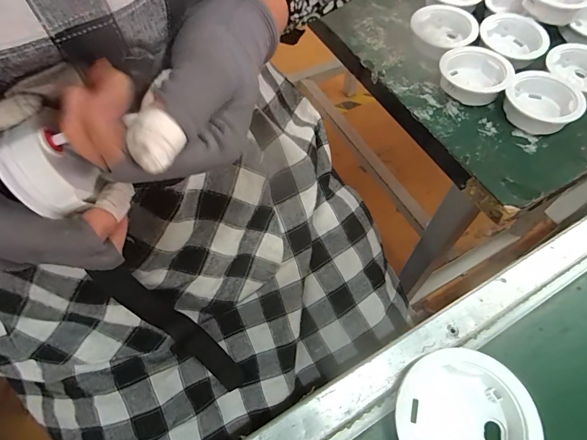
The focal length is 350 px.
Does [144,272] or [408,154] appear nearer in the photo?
[144,272]

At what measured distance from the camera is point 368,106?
4.597 ft

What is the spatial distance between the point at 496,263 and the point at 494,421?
0.977 meters

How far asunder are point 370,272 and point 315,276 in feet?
0.209

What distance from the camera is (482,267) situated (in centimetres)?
102.9

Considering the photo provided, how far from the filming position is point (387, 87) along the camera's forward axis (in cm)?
37.8

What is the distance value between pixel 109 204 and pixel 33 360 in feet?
0.695

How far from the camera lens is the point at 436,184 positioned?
1197 mm

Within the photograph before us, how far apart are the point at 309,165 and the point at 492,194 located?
0.559 ft

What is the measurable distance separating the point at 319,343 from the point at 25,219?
0.287m

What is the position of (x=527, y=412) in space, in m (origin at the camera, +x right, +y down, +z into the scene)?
(0.121, 0.100, 0.166)

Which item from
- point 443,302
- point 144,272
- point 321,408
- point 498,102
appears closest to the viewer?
point 321,408

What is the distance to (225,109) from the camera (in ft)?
0.656

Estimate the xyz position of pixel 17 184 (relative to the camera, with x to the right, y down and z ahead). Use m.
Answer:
(-0.140, -0.017, 0.194)

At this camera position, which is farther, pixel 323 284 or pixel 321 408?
pixel 323 284

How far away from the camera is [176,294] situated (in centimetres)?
33.9

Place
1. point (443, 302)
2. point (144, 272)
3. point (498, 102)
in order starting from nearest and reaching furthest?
point (144, 272) < point (498, 102) < point (443, 302)

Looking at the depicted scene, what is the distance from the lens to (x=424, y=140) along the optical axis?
0.353 m

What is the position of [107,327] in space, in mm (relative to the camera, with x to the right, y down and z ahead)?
(-174, 103, 340)

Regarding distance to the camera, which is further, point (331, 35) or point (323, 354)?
point (331, 35)

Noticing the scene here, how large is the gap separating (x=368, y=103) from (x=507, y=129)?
112.1 cm

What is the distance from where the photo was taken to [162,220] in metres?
0.277

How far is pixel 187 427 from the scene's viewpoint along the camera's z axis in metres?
0.342
